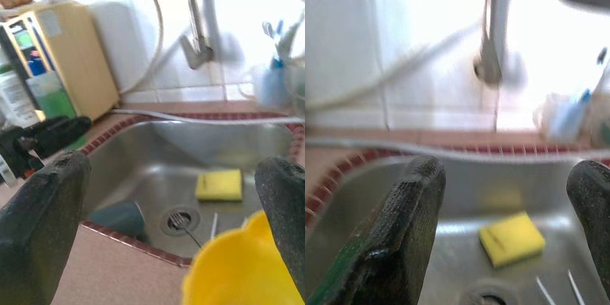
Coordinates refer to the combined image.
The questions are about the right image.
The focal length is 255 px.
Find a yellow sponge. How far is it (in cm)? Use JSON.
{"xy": [512, 239], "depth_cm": 41.9}
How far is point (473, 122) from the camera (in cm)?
46.4
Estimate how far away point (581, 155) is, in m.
0.414
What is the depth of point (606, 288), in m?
0.076
